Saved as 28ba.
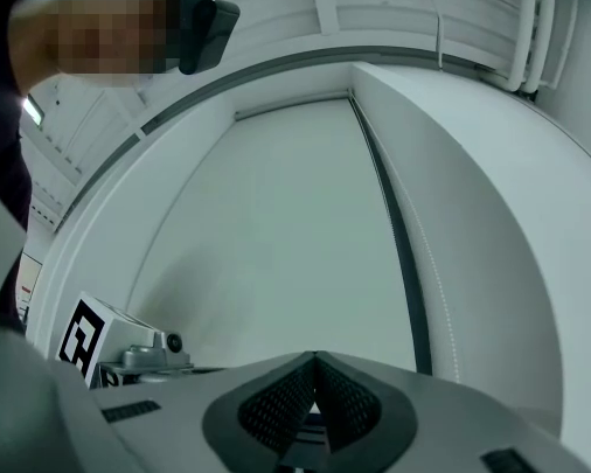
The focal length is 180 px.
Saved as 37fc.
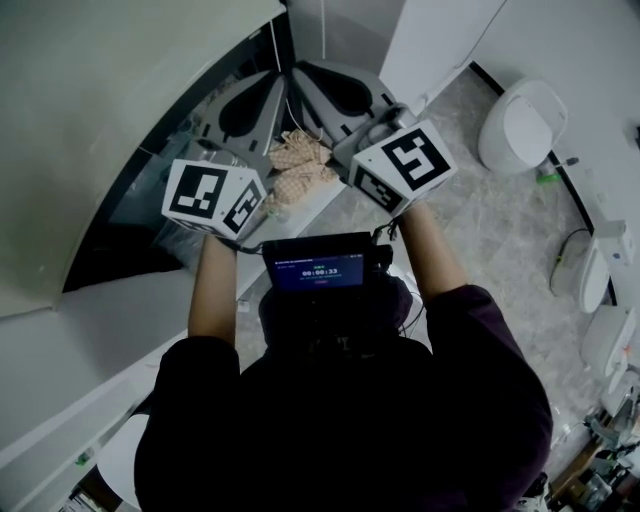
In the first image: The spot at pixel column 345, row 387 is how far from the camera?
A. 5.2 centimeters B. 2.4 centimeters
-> A
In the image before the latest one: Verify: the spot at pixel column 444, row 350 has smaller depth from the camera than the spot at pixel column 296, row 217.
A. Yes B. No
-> A
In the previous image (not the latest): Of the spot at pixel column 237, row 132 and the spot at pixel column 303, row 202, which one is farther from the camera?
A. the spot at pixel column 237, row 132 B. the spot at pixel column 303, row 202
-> A
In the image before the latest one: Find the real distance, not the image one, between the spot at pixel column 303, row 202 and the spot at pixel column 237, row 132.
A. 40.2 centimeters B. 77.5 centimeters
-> B
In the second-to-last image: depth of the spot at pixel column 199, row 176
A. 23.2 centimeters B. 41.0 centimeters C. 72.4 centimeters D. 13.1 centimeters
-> C
